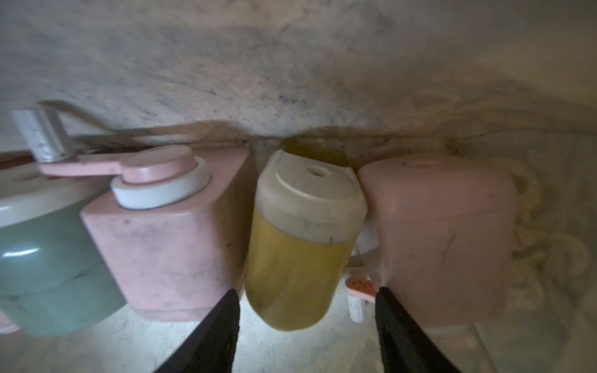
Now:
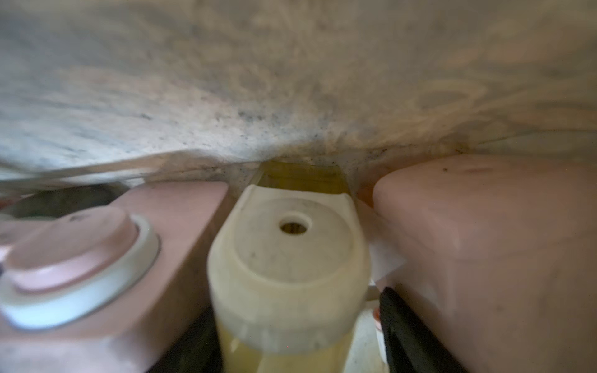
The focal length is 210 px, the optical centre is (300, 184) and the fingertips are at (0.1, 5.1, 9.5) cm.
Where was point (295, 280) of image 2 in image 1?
[322, 197]
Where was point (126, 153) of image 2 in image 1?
[184, 120]
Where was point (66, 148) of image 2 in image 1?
[145, 111]
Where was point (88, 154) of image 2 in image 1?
[158, 117]
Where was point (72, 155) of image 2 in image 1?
[146, 117]
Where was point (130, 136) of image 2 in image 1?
[193, 106]
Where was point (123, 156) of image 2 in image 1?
[181, 122]
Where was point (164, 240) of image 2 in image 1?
[212, 174]
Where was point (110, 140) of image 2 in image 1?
[178, 108]
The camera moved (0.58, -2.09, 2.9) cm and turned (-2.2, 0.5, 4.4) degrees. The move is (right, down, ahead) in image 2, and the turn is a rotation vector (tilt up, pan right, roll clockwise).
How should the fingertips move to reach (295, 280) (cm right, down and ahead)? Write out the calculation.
Match in image 1: (322, 197)
Lens distortion: small
Corrected for the turn = (322, 197) rotated by (2.2, -0.5, -4.4) degrees = (321, 187)
Shift in y = 187 - 280 = -93 px
Pixels from centre = 187 - 184 = 3 px
Depth = (focal length * move down - pixels from centre * move ahead) / shift = (210 * (-2.09) - 3 * 2.9) / (-93) = (-438.9 - 8.7) / (-93) = -447.6 / (-93) = 4.8 cm
Right of the camera = (x - centre x) * depth / focal length = (295 - 300) * 4.8 / 210 = -0.1 cm
Down from the camera = (y - centre y) * depth / focal length = (280 - 184) * 4.8 / 210 = 2.2 cm
Offset = (right, down, depth) - fingertips = (-0.1, 2.2, 4.8) - (0.1, 5.1, 9.5) = (-0.2, -2.9, -4.7) cm
Between the fingers? no
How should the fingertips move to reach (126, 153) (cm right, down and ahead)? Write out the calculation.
Match in image 1: (184, 120)
Lens distortion: small
Corrected for the turn = (184, 120) rotated by (2.2, -0.5, -4.4) degrees = (175, 120)
Shift in x = 175 - 126 = 49 px
Pixels from centre = 175 - 300 = -125 px
Depth = (focal length * move right - pixels from centre * move ahead) / shift = (210 * 0.58 - (-125) * 2.9) / 49 = (121.8 - (-362.5)) / 49 = 484.3 / 49 = 9.9 cm
Right of the camera = (x - centre x) * depth / focal length = (126 - 300) * 9.9 / 210 = -8.2 cm
Down from the camera = (y - centre y) * depth / focal length = (153 - 184) * 9.9 / 210 = -1.5 cm
Offset = (right, down, depth) - fingertips = (-8.2, -1.5, 9.9) - (0.1, 5.1, 9.5) = (-8.3, -6.6, 0.4) cm
Between the fingers? no
